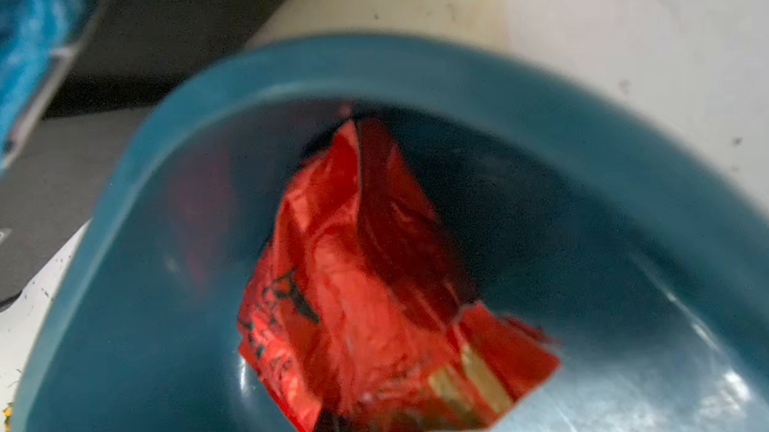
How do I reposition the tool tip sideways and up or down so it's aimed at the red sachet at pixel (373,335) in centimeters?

0.2 to the right, 3.1 up

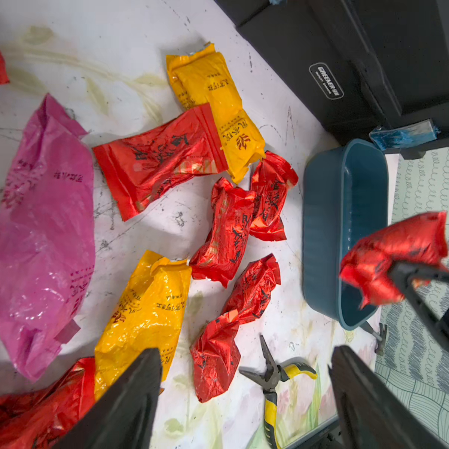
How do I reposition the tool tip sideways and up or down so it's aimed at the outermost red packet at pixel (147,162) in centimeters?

7.7 to the left, 3.5 up

